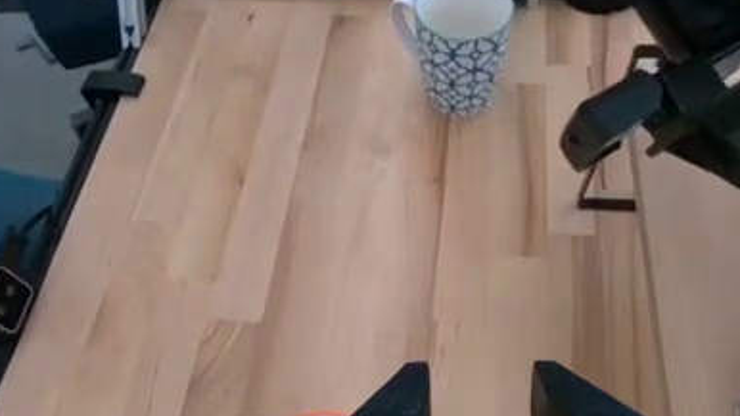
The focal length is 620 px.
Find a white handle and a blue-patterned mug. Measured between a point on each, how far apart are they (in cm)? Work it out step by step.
White handle: at (405, 2), depth ≈ 54.5 cm
Blue-patterned mug: at (453, 16), depth ≈ 55.6 cm
Offset in the image plane ≈ 4.3 cm
Depth offset = 55.6 - 54.5 = 1.1 cm
Straight-line distance = √(offset in the image plane² + depth offset²) = √(4.3² + 1.1²) = 4.4 cm
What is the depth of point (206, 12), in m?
0.684
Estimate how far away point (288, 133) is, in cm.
60.2
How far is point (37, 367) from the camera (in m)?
0.489
